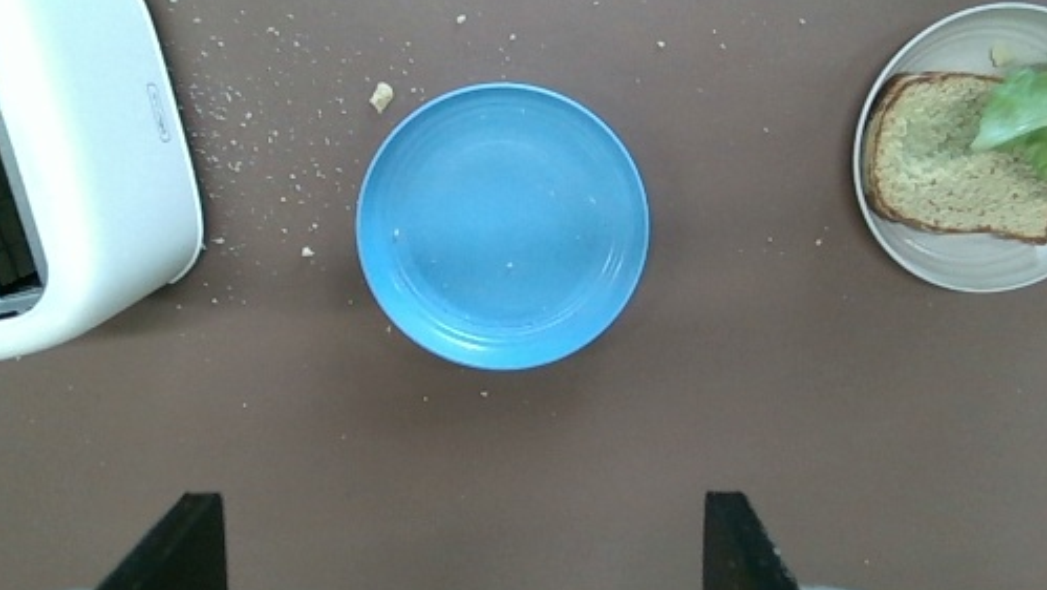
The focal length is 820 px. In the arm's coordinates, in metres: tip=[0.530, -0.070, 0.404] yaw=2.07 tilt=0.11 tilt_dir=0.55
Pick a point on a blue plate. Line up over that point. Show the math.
Blue plate: pixel (504, 202)
Where the gripper would land: (500, 176)
Error right in the image ≈ 0.002 m
Error up in the image ≈ -0.018 m
Image right, in the arm's axes = (cos(yaw), sin(yaw)) = (cos(2.07), sin(2.07)) = (-0.479, 0.878)
Image up, in the arm's axes = (-sin(yaw), cos(yaw)) = (-0.878, -0.479)
Move = error right * image right + error up * image up = 0.002 * (-0.479, 0.878) + (-0.018) * (-0.878, -0.479) = (0.015, 0.010) m
Target = tip + move = (0.530, -0.070) + (0.015, 0.010) = (0.545, -0.060) m
Length of the move = sqrt(0.015^2 + 0.010^2) = 0.018 m
Already lined up (within 0.02 m)? 0.018 < 0.02, so yes
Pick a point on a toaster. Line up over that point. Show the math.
Toaster: pixel (15, 51)
Where the gripper would land: (500, 176)
Error right in the image ≈ -0.233 m
Error up in the image ≈ 0.092 m
Image right, in the arm's axes = (cos(yaw), sin(yaw)) = (cos(2.07), sin(2.07)) = (-0.479, 0.878)
Image up, in the arm's axes = (-sin(yaw), cos(yaw)) = (-0.878, -0.479)
Move = error right * image right + error up * image up = -0.233 * (-0.479, 0.878) + 0.092 * (-0.878, -0.479) = (0.031, -0.249) m
Target = tip + move = (0.530, -0.070) + (0.031, -0.249) = (0.561, -0.319) m
Length of the move = sqrt(0.031^2 + (-0.249)^2) = 0.251 m
Already lined up (within 0.02 m)? 0.251 >= 0.02, so no
